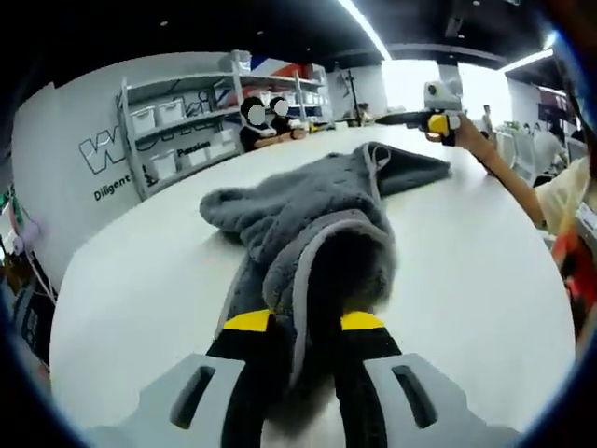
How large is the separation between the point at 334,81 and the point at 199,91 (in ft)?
12.66

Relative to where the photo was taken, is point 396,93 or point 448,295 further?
point 396,93

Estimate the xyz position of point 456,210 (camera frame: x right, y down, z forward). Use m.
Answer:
(0.196, -0.016, 0.194)

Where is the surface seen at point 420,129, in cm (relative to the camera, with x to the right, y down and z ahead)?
(24.1, -19.2, 31.7)

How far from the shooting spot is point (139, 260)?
0.745ft

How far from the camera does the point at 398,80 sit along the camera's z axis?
3.88m

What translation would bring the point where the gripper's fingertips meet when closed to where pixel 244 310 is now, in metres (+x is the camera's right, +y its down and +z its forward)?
(-0.039, 0.013, 0.007)

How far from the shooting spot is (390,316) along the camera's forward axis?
0.11 m

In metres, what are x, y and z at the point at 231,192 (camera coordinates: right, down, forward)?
(-0.090, -0.039, 0.241)

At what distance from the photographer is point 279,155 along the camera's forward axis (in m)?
0.77

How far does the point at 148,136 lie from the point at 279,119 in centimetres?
163.3

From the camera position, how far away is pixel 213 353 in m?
0.07

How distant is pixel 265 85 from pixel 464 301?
3.94 m

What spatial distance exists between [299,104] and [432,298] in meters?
3.72

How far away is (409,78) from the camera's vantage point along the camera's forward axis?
3.65 meters

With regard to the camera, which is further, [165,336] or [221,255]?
[221,255]

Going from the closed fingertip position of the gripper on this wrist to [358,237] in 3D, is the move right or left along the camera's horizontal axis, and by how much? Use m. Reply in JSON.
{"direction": "right", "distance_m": 0.038}

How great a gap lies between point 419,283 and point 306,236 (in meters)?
0.10

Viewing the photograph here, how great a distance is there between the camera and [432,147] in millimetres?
555

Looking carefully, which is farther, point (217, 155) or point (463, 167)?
point (217, 155)

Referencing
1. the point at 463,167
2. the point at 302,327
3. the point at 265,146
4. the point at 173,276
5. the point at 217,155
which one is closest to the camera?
the point at 302,327

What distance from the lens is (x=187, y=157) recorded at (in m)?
1.88

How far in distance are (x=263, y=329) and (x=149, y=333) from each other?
126 mm

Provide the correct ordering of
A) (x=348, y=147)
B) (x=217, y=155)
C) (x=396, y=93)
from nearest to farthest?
(x=348, y=147) < (x=217, y=155) < (x=396, y=93)

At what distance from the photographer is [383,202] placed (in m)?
0.25

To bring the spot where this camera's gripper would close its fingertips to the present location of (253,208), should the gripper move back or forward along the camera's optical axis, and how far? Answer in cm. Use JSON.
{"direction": "forward", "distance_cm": 7.4}

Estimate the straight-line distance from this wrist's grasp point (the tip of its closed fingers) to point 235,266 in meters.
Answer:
0.09
